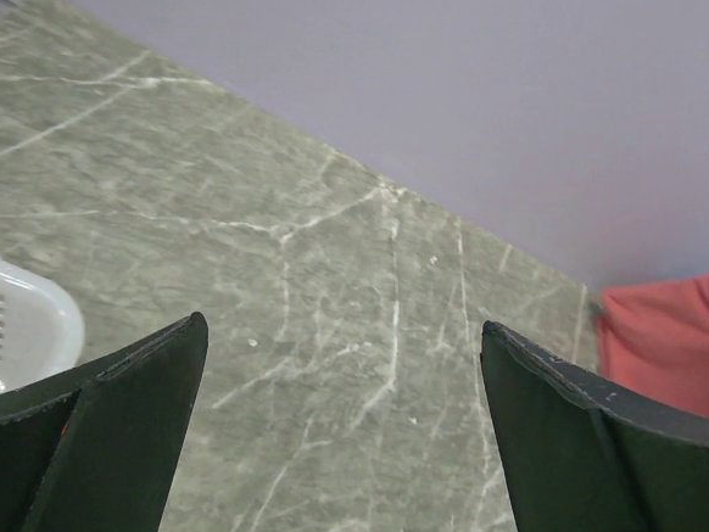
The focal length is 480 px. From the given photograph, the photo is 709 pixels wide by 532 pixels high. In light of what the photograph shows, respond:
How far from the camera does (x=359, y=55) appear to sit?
48.6 cm

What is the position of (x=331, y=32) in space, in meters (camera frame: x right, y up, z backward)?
(-0.022, 0.231, -0.472)

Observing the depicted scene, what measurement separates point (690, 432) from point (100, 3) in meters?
0.60

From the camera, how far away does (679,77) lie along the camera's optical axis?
43.9 cm

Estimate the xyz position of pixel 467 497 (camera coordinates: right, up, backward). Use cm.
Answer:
(11.1, -22.8, -46.1)

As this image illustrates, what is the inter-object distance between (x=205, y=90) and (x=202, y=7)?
0.08 m

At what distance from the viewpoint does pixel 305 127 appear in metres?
0.57

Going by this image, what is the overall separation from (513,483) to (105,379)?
0.315ft

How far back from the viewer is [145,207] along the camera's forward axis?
437 mm

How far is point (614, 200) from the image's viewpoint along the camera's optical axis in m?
0.57

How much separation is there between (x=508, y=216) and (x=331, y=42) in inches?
12.44

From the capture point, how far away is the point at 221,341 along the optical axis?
1.363 ft

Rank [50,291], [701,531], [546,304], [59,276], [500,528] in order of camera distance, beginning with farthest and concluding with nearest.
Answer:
[546,304]
[500,528]
[59,276]
[50,291]
[701,531]

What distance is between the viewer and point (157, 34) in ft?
1.67

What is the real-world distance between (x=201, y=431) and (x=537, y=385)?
1.105 feet

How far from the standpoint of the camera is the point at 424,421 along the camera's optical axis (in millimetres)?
476

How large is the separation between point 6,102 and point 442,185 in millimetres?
460

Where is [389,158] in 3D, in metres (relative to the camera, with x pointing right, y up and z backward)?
(0.043, 0.132, -0.591)

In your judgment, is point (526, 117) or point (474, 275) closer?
point (526, 117)

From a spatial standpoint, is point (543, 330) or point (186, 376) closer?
point (186, 376)

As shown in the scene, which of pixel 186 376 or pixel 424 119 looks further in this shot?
pixel 424 119

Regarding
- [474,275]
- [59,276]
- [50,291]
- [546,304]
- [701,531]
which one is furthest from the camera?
[546,304]

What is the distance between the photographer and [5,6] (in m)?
0.46
